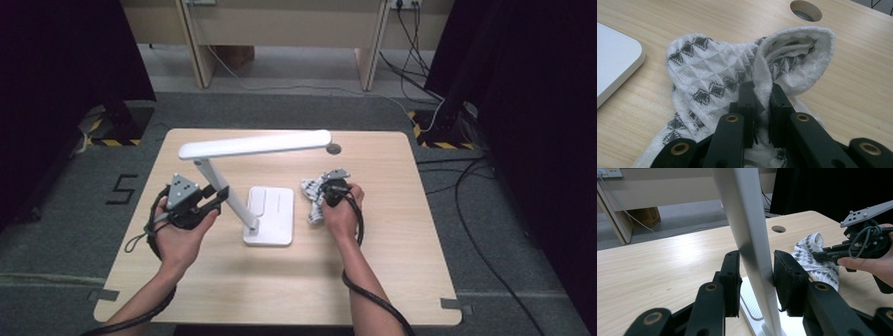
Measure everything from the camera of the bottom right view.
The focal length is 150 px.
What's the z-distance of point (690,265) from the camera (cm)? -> roughly 36.8 centimeters
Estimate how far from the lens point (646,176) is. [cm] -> roughly 125.5 centimeters
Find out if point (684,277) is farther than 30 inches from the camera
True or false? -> false
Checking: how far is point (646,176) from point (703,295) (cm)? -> roughly 157.7 centimeters
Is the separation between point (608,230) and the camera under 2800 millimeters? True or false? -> true
